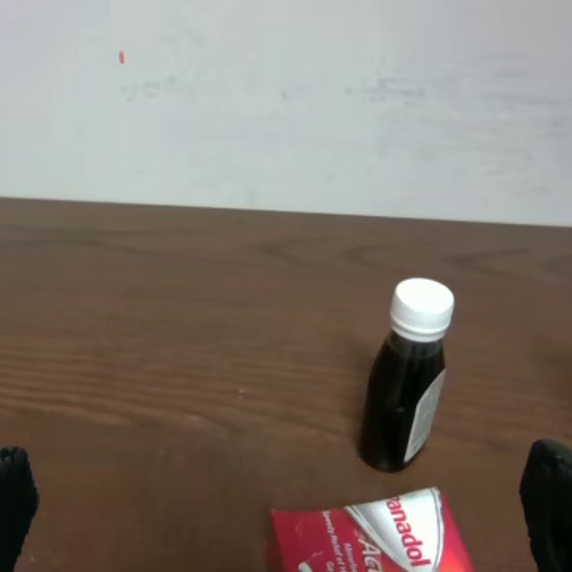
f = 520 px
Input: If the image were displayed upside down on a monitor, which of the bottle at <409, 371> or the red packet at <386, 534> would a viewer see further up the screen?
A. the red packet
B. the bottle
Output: A
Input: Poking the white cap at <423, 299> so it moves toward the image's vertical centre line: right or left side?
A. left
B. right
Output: B
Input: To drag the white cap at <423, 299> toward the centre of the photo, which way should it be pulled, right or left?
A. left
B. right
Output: A
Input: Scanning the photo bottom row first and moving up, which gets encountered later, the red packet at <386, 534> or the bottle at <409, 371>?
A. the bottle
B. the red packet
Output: A
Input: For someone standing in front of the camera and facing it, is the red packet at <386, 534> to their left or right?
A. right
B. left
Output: B
